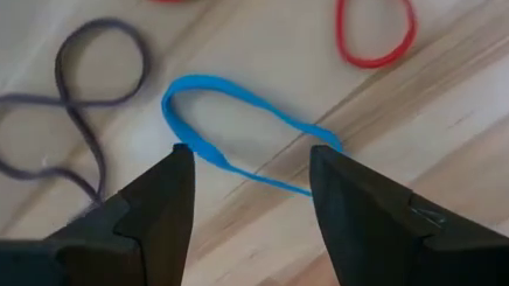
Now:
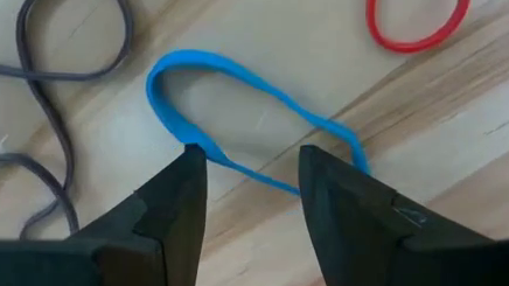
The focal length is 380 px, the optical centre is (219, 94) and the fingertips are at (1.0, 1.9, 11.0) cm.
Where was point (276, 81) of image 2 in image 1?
[264, 96]
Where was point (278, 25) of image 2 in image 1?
[264, 52]
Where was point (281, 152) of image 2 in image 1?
[275, 155]
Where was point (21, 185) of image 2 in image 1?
[63, 192]
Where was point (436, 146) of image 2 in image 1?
[404, 141]
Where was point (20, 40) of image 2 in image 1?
[58, 76]
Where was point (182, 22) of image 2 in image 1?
[188, 54]
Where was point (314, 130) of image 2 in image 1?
[301, 134]
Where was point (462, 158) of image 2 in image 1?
[427, 150]
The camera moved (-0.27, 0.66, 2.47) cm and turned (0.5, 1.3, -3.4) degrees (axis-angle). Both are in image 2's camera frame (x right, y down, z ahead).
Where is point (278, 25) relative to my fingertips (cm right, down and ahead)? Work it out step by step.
Match in image 1: (264, 52)
Lens distortion: small
Without the rotation = (264, 52) rotated by (-0.5, -1.3, 3.4) degrees = (258, 58)
Shift in y = 58 − 25 = 33 px
Pixels from centre = 58 − 94 = -36 px
Depth = (focal length × move down − pixels from centre × move ahead) / shift = (380 × 0.66 − (-36) × 2.47) / 33 = (250.8 − (-88.92)) / 33 = 339.72 / 33 = 10.3 cm
Right of the camera = (x − centre x) × depth / focal length = (278 − 219) × 10.3 / 380 = 1.6 cm
Down from the camera = (y − centre y) × depth / focal length = (25 − 94) × 10.3 / 380 = -1.9 cm
From the fingertips = (right, down, depth) − fingertips = (1.6, -1.9, 10.3) − (1.0, 1.9, 11.0) = (0.6, -3.8, -0.7) cm
If I closed now, would that point be between the fingertips? no
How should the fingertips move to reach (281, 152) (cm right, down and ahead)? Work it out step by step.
Match in image 1: (275, 155)
Lens distortion: small
Without the rotation = (275, 155) rotated by (-0.5, -1.3, 3.4) degrees = (262, 161)
Shift in x = 262 − 281 = -19 px
Pixels from centre = 262 − 219 = 43 px
Depth = (focal length × move right − pixels from centre × move ahead) / shift = (380 × (-0.27) − 43 × 2.47) / (-19) = (-102.6 − 106.21) / (-19) = -208.81 / (-19) = 11.0 cm
Right of the camera = (x − centre x) × depth / focal length = (281 − 219) × 11.0 / 380 = 1.8 cm
Down from the camera = (y − centre y) × depth / focal length = (152 − 94) × 11.0 / 380 = 1.7 cm
From the fingertips = (right, down, depth) − fingertips = (1.8, 1.7, 11.0) − (1.0, 1.9, 11.0) = (0.8, -0.2, 0.0) cm
If I closed now, would that point be between the fingertips? yes
